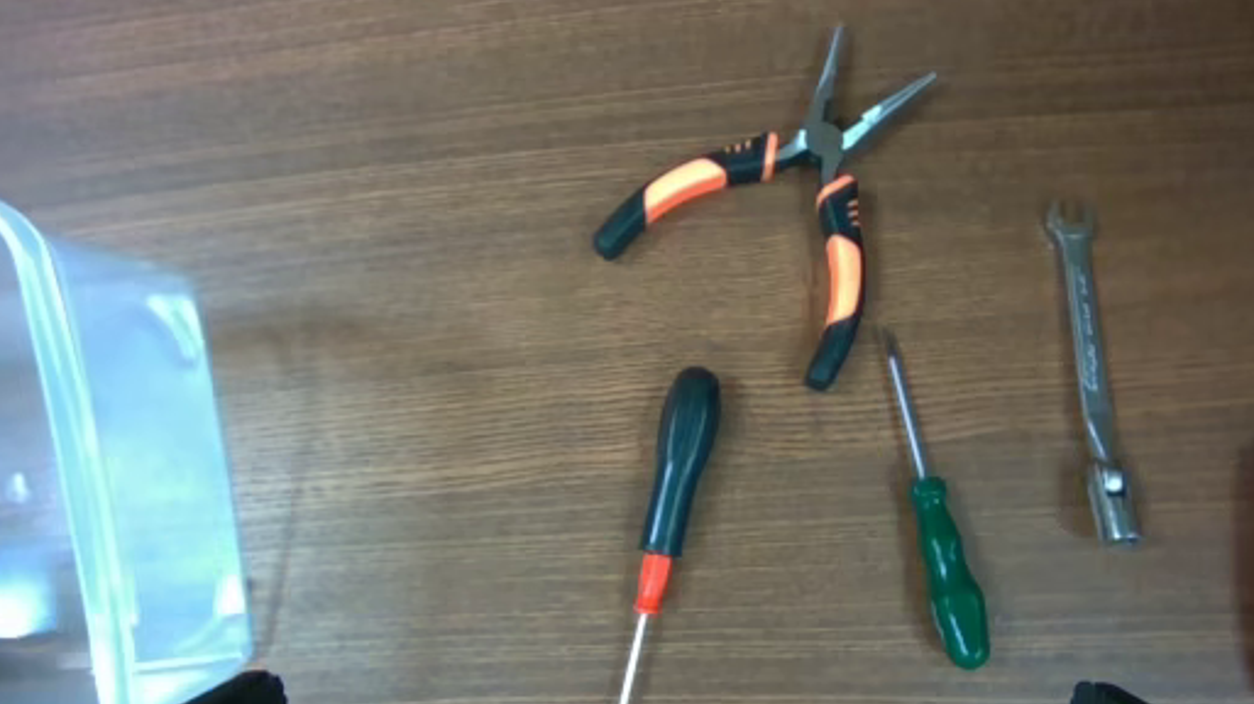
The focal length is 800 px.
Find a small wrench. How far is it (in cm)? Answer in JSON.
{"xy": [1089, 355], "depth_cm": 32.7}
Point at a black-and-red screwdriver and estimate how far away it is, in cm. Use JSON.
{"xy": [671, 490], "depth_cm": 31.2}
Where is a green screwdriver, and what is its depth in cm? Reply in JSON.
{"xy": [944, 563], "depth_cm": 30.3}
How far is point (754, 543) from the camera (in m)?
0.322
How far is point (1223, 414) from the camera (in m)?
0.324
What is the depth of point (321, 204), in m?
0.358
